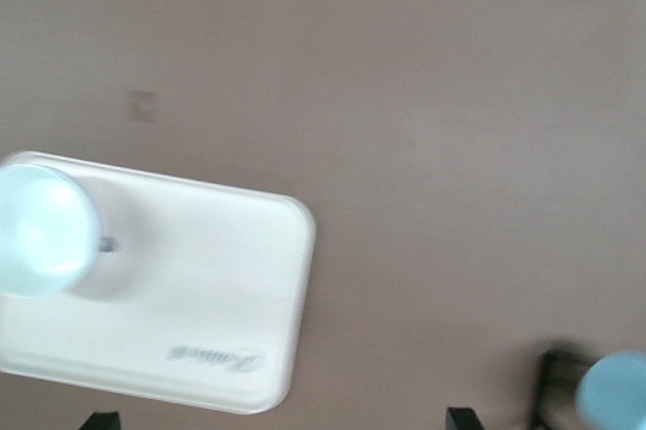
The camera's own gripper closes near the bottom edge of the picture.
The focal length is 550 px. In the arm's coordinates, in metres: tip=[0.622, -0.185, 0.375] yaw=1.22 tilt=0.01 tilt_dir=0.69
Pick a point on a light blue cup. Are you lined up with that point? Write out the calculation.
Light blue cup: at (645, 413)
Going straight down, the gripper lands at: (308, 240)
Offset right in the picture ≈ 0.254 m
Offset up in the picture ≈ -0.118 m
Picture right, in the arm's axes = (cos(yaw), sin(yaw)) = (cos(1.22), sin(1.22)) = (0.344, 0.939)
Picture up, in the arm's axes = (-sin(yaw), cos(yaw)) = (-0.939, 0.344)
Move = offset right * picture right + offset up * picture up = 0.254 * (0.344, 0.939) + (-0.118) * (-0.939, 0.344) = (0.198, 0.198) m
New position = tip + move = (0.622, -0.185) + (0.198, 0.198) = (0.820, 0.013) m
Distance to move = sqrt(0.198^2 + 0.198^2) = 0.280 m
Lined up (within 0.02 m)? 0.280 >= 0.02, so no
